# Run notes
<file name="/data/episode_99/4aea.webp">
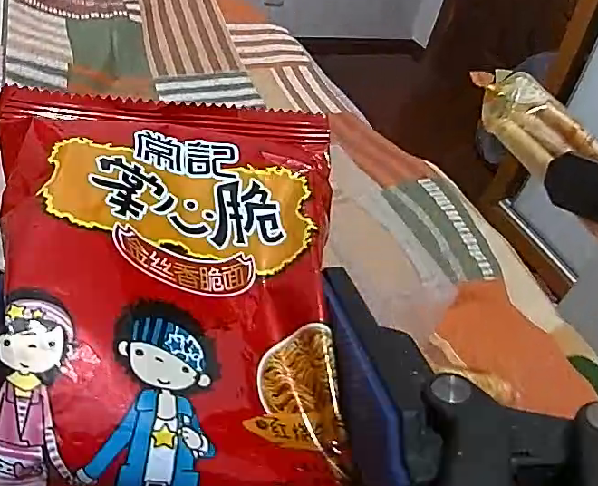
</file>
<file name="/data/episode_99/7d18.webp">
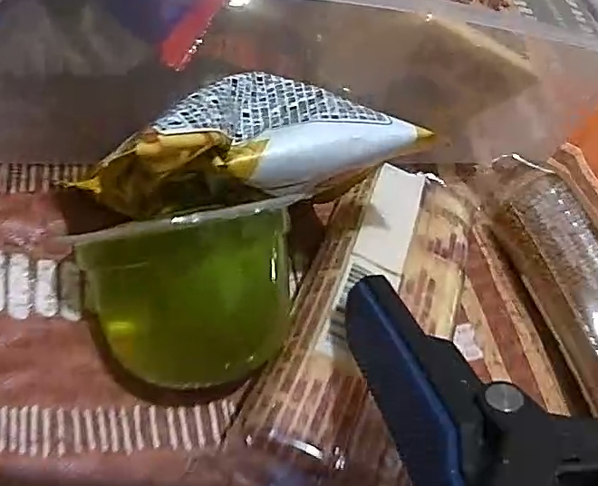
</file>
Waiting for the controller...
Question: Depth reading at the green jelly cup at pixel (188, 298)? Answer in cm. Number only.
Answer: 11.1

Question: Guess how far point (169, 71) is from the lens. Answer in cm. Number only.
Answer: 12.7

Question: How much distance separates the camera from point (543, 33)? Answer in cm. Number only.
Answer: 15.3

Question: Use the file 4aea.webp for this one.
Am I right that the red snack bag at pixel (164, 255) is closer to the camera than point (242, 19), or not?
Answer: yes

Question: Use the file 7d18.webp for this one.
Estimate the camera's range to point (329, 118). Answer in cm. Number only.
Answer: 12.1

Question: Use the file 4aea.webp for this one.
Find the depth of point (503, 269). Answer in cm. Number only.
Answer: 48.1

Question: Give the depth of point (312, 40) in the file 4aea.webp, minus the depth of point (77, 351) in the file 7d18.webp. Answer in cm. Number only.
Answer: 200.7

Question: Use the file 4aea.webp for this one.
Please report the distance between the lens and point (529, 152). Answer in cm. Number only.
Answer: 18.1

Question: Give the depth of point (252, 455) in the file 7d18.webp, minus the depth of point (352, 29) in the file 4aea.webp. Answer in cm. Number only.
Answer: -210.7

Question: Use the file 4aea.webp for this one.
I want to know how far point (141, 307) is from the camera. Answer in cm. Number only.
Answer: 9.8

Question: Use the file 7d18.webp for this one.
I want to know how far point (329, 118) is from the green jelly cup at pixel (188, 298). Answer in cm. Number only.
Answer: 4.9

